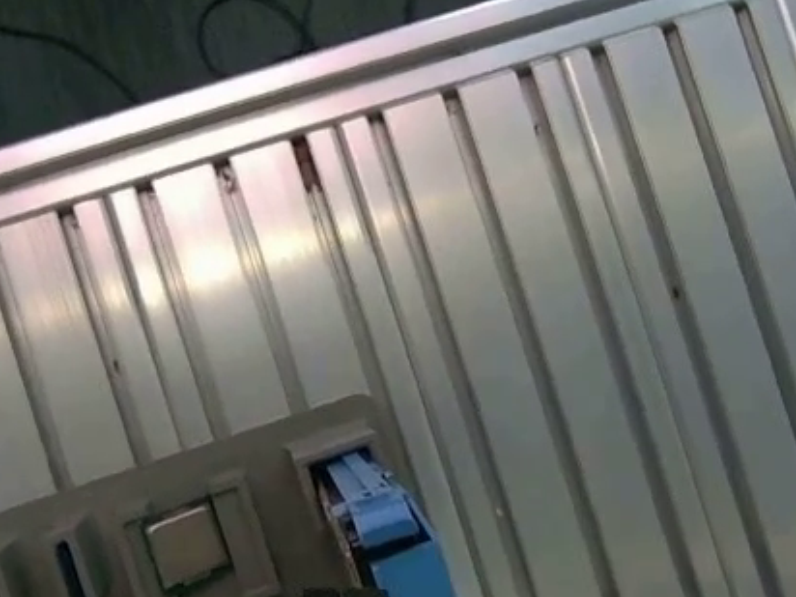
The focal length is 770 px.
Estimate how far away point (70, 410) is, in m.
0.37
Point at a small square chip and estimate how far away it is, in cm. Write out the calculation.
Pixel: (184, 543)
Endpoints: (176, 513), (198, 581)
Size in the image = sqrt((198 - 176)^2 + (581 - 513)^2) = 71 px
True size ≈ 3.3 cm
Distance from the camera = focal length * true size / size in the image = 770 * 3.3 / 71 = 35.8 cm
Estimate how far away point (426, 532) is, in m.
0.22
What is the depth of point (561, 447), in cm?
38.6
